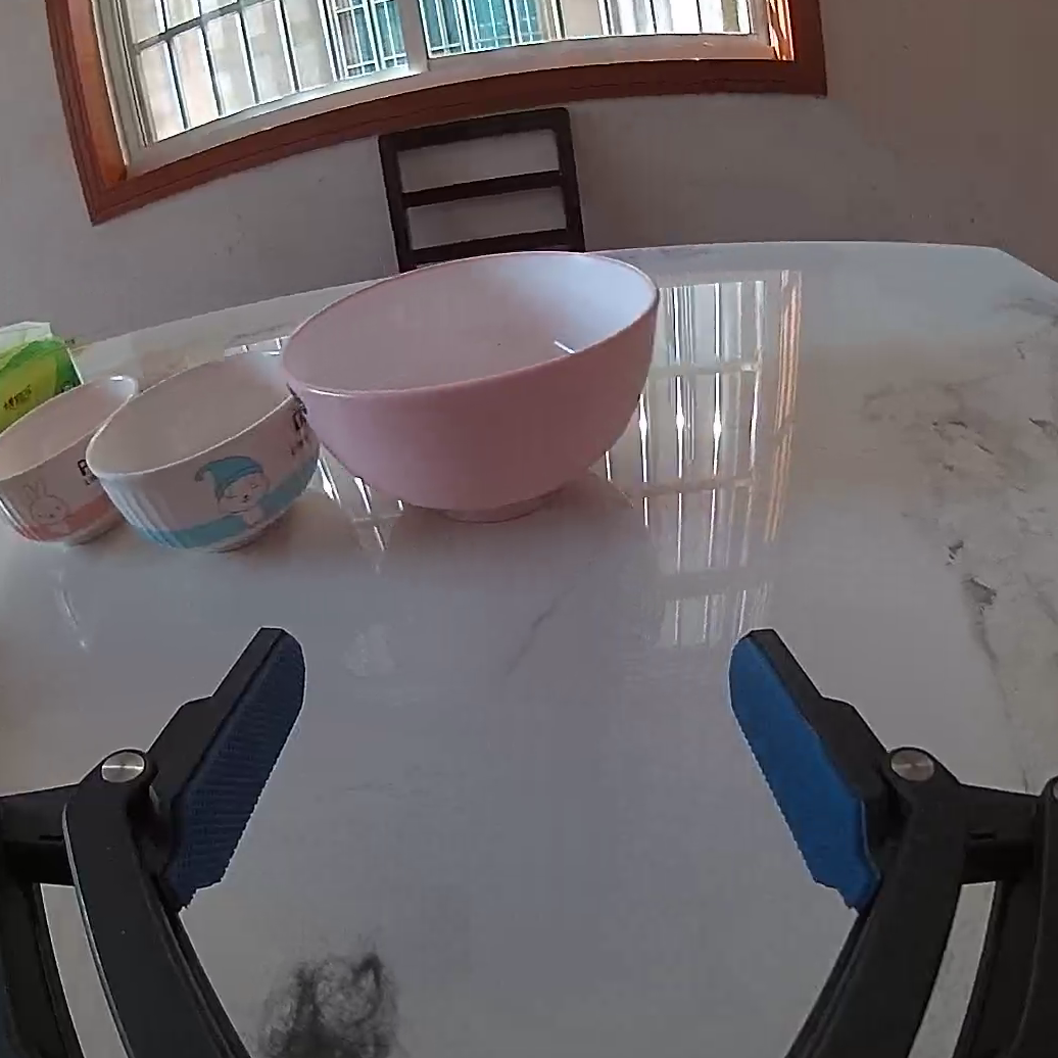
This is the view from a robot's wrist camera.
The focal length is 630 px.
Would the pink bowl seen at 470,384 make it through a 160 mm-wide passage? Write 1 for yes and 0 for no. 1
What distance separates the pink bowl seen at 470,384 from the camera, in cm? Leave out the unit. 18.2
